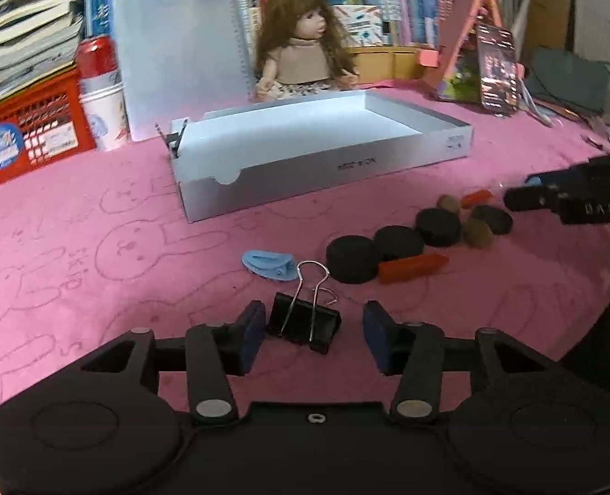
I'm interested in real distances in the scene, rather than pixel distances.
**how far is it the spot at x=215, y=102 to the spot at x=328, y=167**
approx. 0.326 m

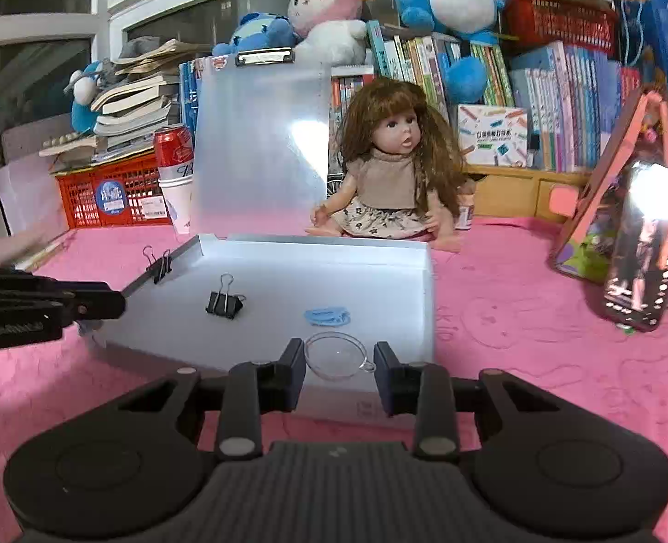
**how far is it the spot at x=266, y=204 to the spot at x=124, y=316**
approx. 0.274 m

